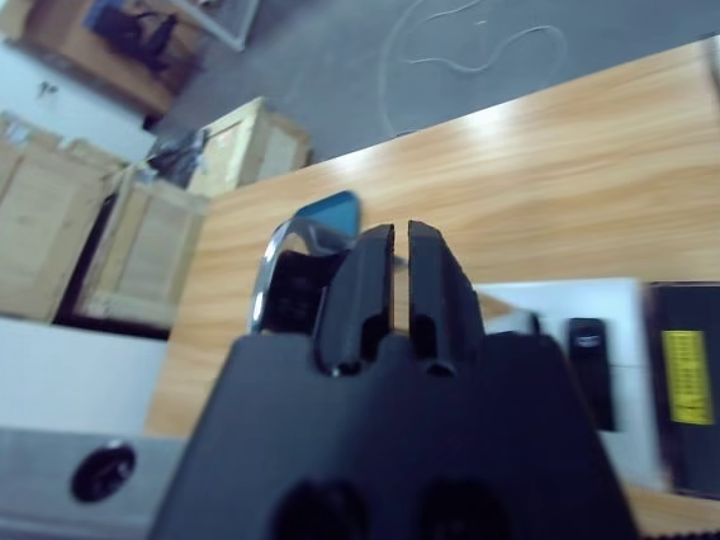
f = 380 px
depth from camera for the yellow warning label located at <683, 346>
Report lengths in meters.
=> Roughly 0.192 m.
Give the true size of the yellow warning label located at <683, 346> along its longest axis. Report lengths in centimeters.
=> close to 4.4 cm
